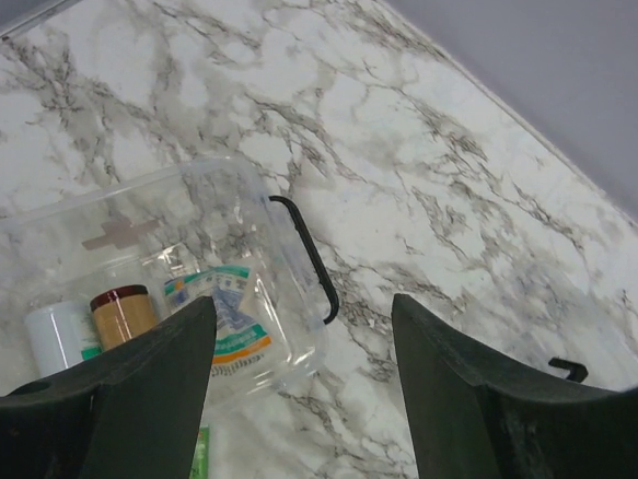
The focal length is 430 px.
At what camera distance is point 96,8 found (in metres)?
0.467

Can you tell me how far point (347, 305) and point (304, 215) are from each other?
98 mm

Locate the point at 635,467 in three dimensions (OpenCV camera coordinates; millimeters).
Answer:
(29, 21, 39)

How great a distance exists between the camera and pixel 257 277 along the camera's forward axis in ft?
1.318

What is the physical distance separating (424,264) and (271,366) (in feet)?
0.601

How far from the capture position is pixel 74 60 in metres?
0.443

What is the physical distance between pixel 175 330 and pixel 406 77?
0.470m

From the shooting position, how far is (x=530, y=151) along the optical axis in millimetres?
500

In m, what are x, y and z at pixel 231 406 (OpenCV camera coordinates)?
(-0.075, 0.143, 0.365)

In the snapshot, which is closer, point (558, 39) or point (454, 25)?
point (558, 39)

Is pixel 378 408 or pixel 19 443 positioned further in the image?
pixel 378 408

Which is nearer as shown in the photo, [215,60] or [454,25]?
[215,60]

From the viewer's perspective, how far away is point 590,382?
1.386ft

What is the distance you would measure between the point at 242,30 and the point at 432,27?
23.0 centimetres

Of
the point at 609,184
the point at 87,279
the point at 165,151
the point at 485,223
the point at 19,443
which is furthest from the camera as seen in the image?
the point at 609,184

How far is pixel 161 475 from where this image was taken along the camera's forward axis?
3.78 inches

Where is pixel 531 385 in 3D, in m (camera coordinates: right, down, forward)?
(0.035, 0.024, 0.069)

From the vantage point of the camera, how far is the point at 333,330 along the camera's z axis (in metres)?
0.399

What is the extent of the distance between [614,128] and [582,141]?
3.9 cm

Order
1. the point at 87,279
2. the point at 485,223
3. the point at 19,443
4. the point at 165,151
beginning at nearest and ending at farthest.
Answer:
1. the point at 19,443
2. the point at 87,279
3. the point at 165,151
4. the point at 485,223

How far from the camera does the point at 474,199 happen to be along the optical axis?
0.467 meters

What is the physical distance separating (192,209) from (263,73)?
17.6 centimetres

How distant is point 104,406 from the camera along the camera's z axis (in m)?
0.072
